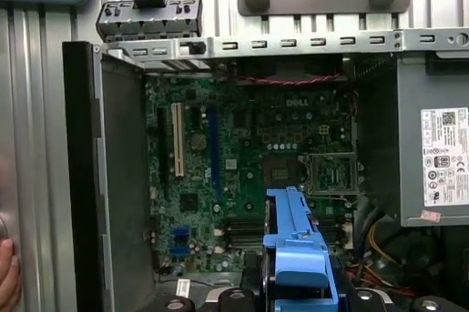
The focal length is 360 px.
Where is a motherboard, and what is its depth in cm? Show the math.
Position in the image: (228, 142)
Opposite edges: (149, 176), (358, 167)
Apparent span = sqrt((358 - 149)^2 + (176 - 167)^2) = 209 px
True span ≈ 24.5 cm
Distance from the camera = focal length * true span / apparent span = 360 * 24.5 / 209 = 42.2 cm
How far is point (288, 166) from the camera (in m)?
0.427
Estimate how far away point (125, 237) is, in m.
0.344
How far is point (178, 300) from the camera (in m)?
0.104
